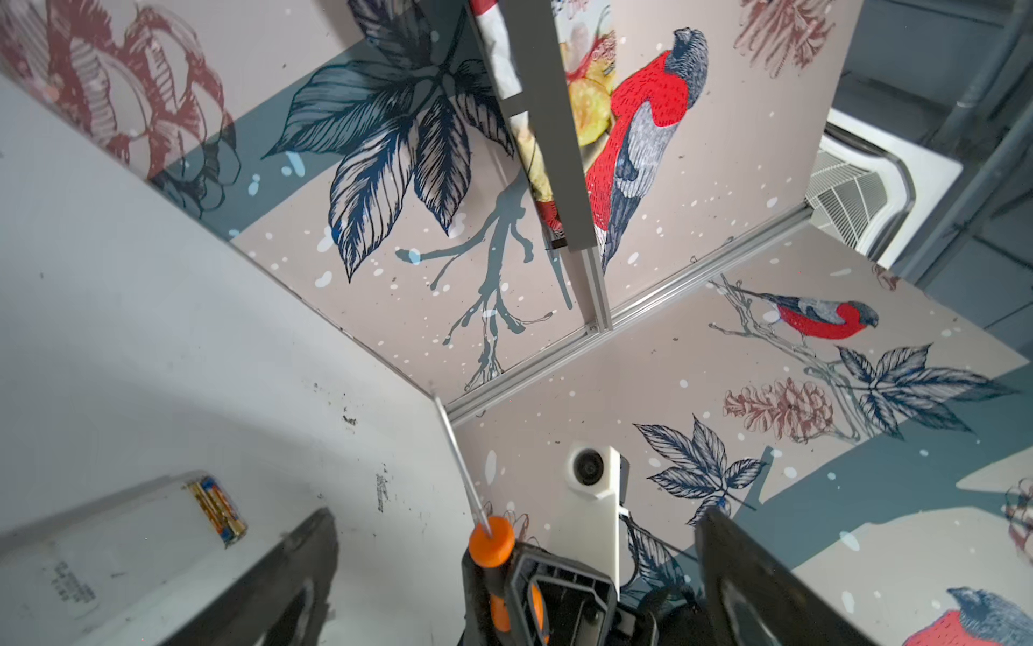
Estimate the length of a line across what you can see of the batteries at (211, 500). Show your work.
Real size ≈ 4.8 cm
Endpoints: (197, 479), (238, 540)
Size in pixels = sqrt((238 - 197)^2 + (540 - 479)^2) = 73 px
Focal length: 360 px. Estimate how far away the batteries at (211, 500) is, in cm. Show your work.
Depth = focal length * real size / size in pixels = 360 * 4.8 / 73 = 23.7 cm
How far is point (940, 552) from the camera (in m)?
0.509
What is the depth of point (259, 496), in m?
0.299
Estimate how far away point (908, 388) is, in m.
0.610
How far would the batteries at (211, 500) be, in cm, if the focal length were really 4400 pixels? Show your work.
Depth = focal length * real size / size in pixels = 4400 * 4.8 / 73 = 289.3 cm
